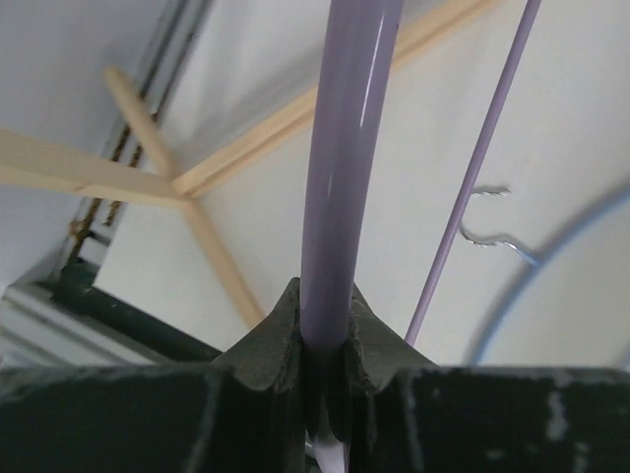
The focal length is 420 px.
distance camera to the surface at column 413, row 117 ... 15 inches.
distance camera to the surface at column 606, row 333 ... 14 inches.
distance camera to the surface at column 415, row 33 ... 14 inches.
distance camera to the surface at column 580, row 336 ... 14 inches.
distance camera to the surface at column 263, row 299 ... 15 inches.
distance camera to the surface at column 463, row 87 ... 14 inches.
